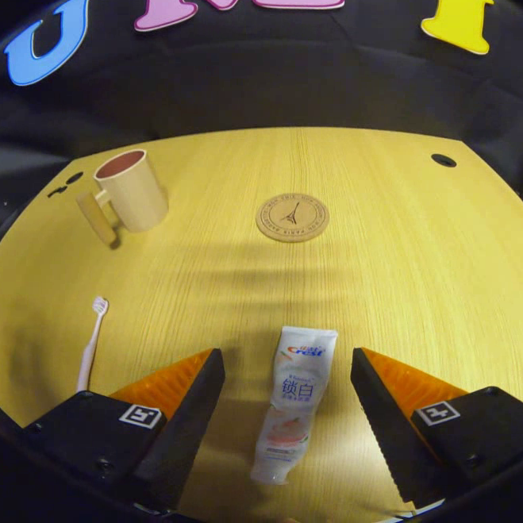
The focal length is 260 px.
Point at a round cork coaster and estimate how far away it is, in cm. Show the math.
Pixel: (291, 218)
Edges: (256, 217), (328, 217)
Size in the image = 328 - 256 = 72 px
Physical size ≈ 9.4 cm
Depth = focal length · physical size / size in the image = 260 · 9.4 / 72 = 33.9 cm
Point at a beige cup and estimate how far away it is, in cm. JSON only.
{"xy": [125, 176], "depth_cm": 24.9}
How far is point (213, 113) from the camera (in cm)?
47.2
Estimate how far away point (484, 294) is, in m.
0.220
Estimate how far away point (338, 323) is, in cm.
21.9
